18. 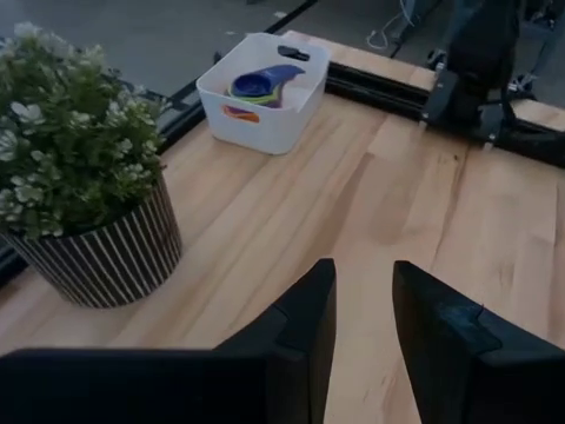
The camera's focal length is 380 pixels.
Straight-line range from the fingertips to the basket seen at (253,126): 445 mm.
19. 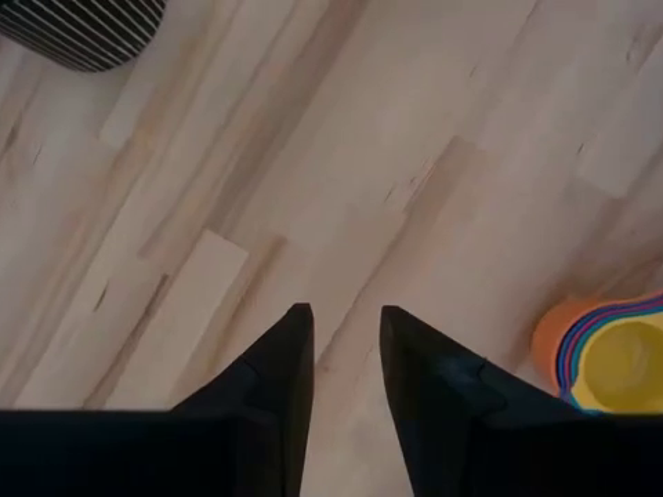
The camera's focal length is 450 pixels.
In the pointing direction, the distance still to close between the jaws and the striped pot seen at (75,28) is 235 mm.
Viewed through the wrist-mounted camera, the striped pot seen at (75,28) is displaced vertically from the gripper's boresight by 96 mm up.
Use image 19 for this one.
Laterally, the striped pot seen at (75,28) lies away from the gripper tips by 171 mm left.
